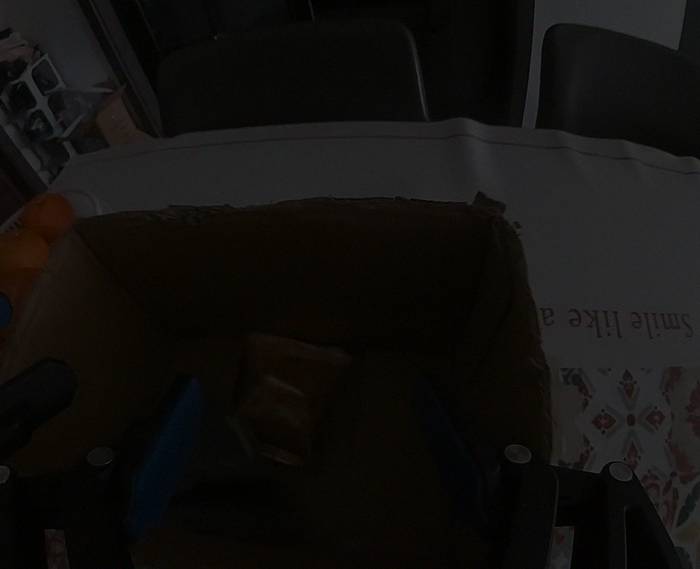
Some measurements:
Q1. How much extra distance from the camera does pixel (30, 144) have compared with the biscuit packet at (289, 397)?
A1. 38.1 in

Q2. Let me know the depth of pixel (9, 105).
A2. 38.1 in

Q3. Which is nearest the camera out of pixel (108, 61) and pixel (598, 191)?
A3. Pixel (598, 191)

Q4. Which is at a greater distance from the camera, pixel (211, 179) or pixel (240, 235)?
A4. Pixel (211, 179)

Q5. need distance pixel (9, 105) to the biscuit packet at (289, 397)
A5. 69.0 in

